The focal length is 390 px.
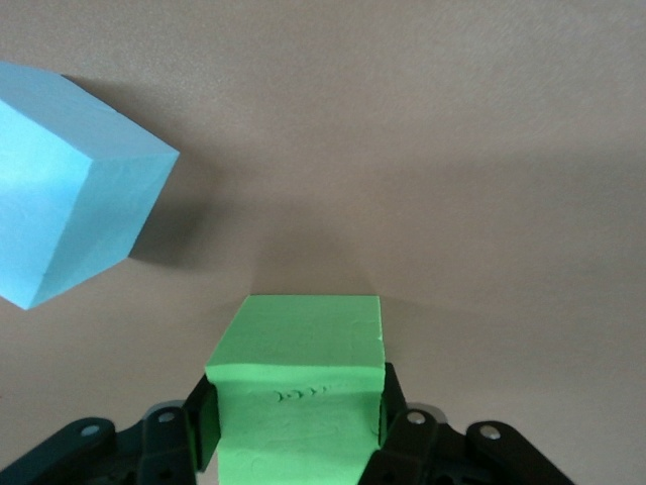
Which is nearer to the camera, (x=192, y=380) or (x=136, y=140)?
(x=136, y=140)

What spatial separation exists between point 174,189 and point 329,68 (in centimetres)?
8.5

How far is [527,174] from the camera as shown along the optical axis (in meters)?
0.161

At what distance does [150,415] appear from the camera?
0.377 feet

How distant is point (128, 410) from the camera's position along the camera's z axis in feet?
0.689

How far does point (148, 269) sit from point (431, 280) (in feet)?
0.435

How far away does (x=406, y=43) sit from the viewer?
0.494 feet

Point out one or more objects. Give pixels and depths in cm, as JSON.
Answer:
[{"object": "green block", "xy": [299, 390], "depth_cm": 13.2}, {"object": "light blue block", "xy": [72, 223], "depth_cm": 12.1}]

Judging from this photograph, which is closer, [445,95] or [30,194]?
[30,194]

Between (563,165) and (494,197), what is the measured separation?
30mm

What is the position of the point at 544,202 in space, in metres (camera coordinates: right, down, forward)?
(0.092, -0.019, 0.163)

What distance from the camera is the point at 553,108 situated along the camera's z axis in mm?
153

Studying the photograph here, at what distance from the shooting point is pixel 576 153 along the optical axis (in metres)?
0.157

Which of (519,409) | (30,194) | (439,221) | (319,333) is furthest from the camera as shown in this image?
(519,409)

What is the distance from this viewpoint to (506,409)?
0.191m

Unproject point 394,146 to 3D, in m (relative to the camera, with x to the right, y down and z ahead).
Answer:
(0.028, -0.042, 0.162)

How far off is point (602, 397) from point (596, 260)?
0.070m

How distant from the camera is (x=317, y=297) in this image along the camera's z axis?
7.08 inches
